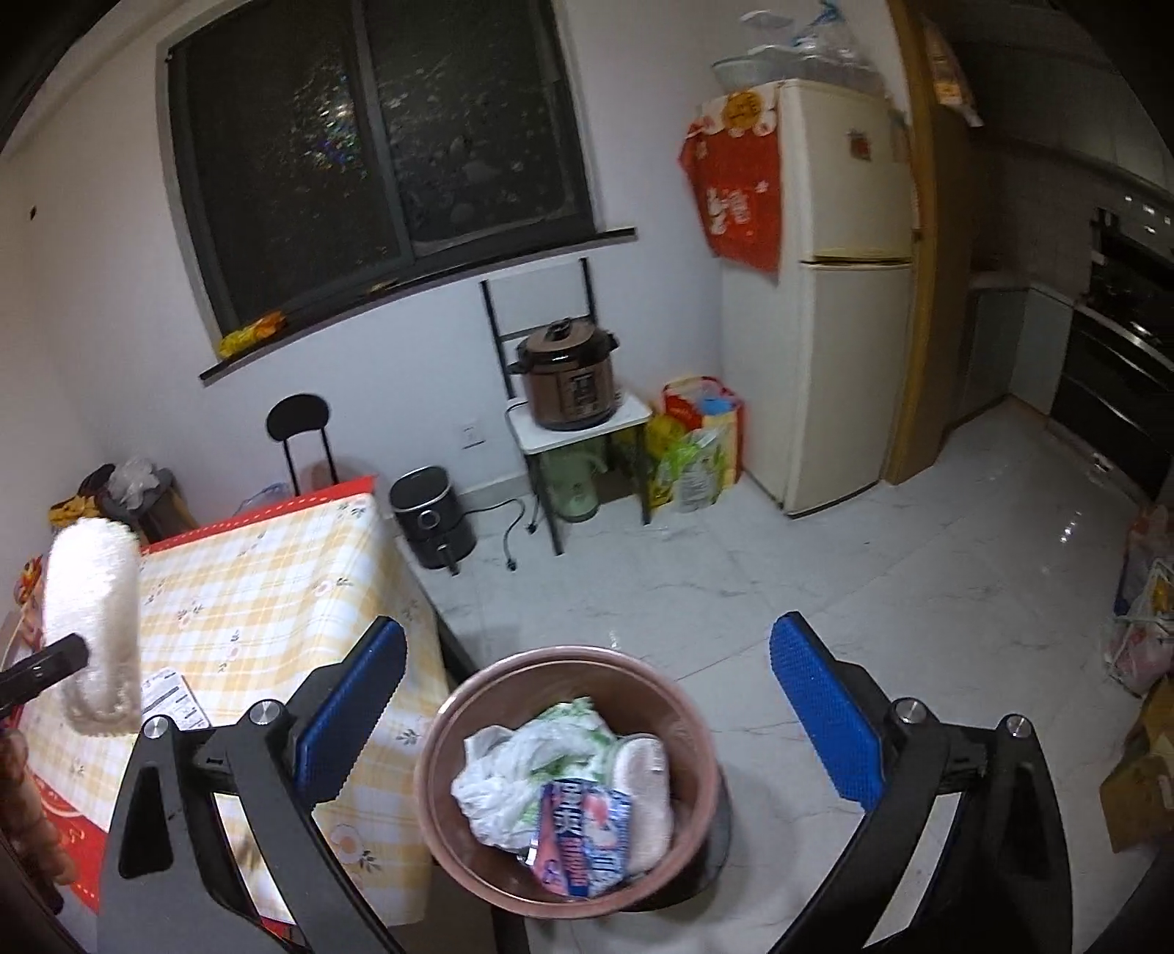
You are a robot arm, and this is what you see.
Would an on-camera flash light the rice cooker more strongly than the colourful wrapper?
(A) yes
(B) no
(B) no
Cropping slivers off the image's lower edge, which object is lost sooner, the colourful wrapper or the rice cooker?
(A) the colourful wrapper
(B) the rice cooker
(A) the colourful wrapper
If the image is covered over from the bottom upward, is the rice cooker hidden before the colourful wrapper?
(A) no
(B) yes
(A) no
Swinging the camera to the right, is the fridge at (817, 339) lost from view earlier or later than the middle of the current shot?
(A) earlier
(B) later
(B) later
